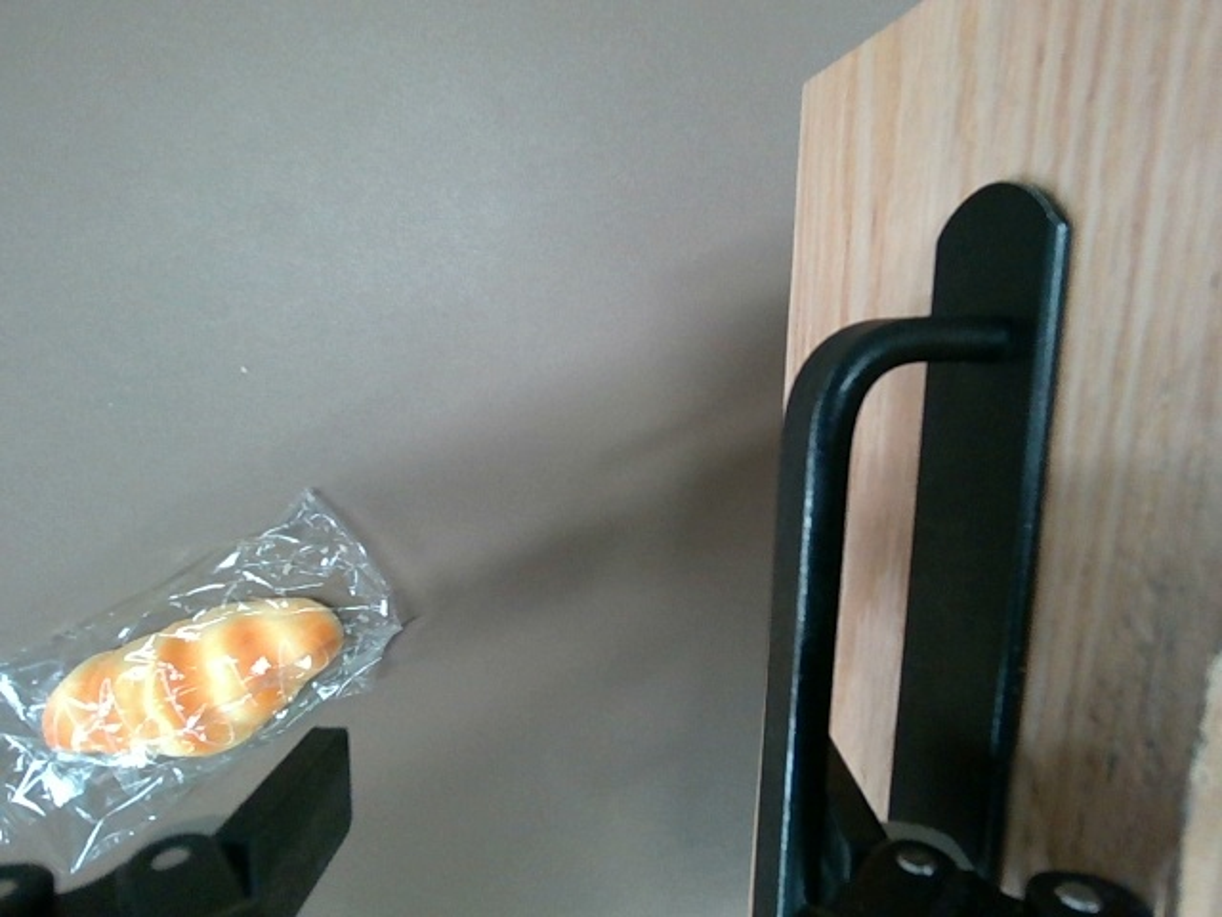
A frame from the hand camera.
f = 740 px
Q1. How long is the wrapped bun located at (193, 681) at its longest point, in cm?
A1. close to 13.7 cm

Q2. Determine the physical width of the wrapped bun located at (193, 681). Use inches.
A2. Around 2.4 in across.

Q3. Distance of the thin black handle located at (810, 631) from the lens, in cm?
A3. The depth is 11.3 cm.

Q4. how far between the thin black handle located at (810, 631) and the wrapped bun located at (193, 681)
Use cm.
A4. Best guess: 30.9 cm.

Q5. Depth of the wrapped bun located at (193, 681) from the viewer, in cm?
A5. Around 32.3 cm.

